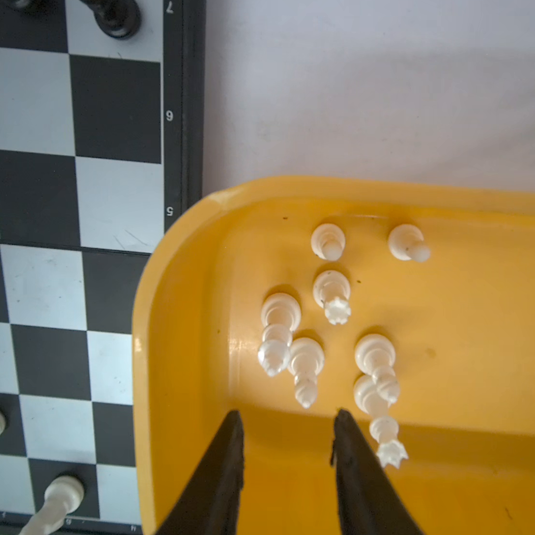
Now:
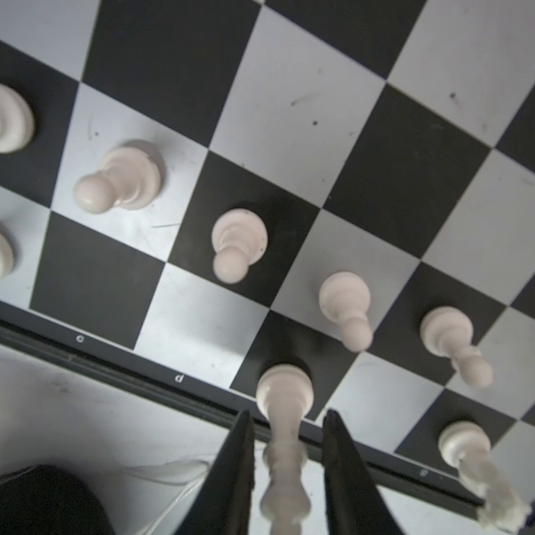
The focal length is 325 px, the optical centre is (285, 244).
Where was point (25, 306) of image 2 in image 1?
out of view
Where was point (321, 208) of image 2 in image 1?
out of view
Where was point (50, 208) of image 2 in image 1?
out of view
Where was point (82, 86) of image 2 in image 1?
out of view
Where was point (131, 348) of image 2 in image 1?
out of view
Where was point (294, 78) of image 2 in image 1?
out of view
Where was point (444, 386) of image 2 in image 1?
[27, 457]
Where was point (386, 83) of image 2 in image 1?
out of view
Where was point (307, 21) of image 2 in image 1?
out of view
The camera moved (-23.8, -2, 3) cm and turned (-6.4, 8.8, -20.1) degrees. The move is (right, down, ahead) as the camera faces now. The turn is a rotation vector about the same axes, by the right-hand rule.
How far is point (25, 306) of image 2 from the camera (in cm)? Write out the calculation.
Match in image 1: out of view, so can't triangulate
Estimated depth: about 10.6 cm
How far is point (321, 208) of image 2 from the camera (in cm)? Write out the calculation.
Match in image 1: out of view, so can't triangulate
Estimated depth: about 9.6 cm
